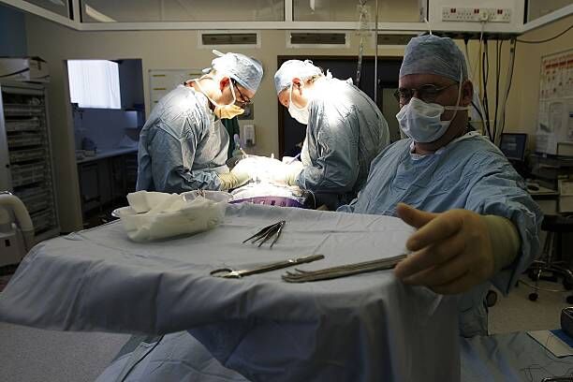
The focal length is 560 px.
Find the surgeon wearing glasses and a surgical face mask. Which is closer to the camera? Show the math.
Surgeon wearing glasses: pixel (451, 187), depth ≈ 148.5 cm
Surgical face mask: pixel (426, 119), depth ≈ 164.2 cm
Comparison: 148.5 < 164.2
Answer: surgeon wearing glasses
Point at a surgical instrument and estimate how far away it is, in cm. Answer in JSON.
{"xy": [342, 270], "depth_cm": 90.4}
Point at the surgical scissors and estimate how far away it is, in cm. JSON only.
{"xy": [264, 267], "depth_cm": 92.9}
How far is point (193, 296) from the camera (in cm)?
87.5
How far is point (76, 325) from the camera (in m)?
0.947
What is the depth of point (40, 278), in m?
0.995
